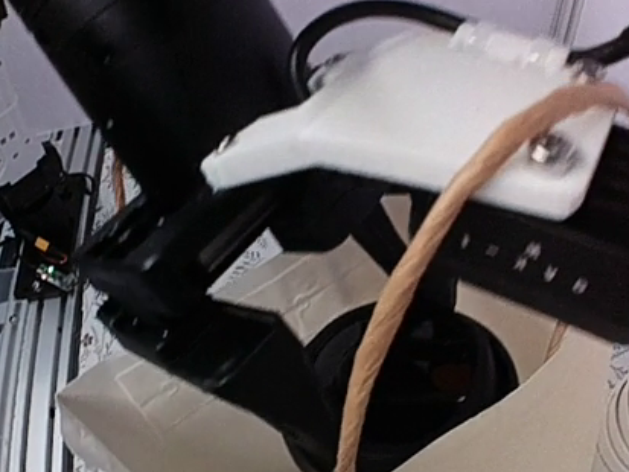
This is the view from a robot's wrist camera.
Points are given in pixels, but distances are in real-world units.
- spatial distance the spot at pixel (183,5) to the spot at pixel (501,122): 71 mm
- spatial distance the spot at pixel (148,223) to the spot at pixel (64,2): 59 mm
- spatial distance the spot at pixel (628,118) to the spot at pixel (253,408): 98 mm
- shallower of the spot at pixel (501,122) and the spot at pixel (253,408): the spot at pixel (501,122)
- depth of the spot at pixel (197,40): 107 mm
